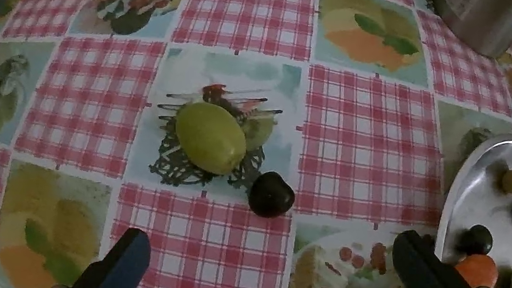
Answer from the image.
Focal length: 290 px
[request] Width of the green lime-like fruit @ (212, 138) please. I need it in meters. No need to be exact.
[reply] Around 0.04 m
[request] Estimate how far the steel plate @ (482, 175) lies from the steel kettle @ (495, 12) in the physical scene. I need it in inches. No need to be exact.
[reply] Around 7 in
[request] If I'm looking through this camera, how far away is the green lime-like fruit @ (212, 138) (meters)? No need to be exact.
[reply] Around 0.17 m
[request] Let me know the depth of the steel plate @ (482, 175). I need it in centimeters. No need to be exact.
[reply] Around 21 cm
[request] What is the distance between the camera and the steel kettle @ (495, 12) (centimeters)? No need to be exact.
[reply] Around 22 cm
